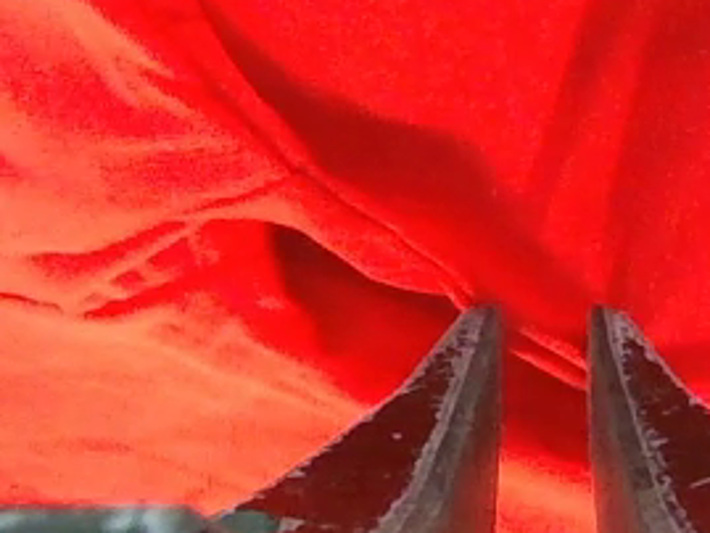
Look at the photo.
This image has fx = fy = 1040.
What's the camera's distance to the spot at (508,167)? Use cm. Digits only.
14.2
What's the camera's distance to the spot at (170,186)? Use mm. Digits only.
157
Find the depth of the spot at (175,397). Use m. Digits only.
0.198
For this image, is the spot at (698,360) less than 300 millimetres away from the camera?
Yes.
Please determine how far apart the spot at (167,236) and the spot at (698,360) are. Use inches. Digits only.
3.3
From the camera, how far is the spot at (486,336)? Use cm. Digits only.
12.9
